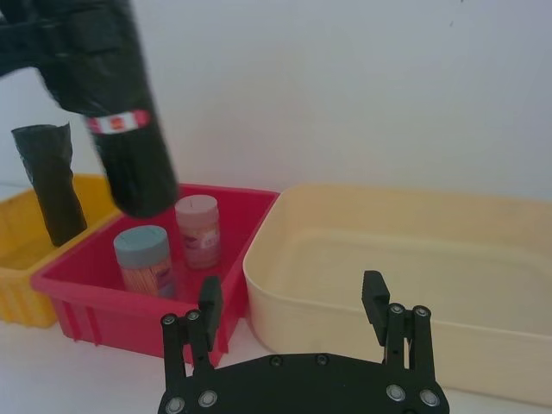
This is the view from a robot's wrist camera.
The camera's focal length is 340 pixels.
distance to point (x=185, y=117) minus distance to point (x=103, y=228) - 6 in
distance camera to point (x=239, y=396) - 4 in
point (x=103, y=228) to point (x=384, y=302) straight line - 13 in
point (x=100, y=298) distance from viewpoint - 11 in
point (x=474, y=22) farther than point (x=384, y=302) by - 9 in
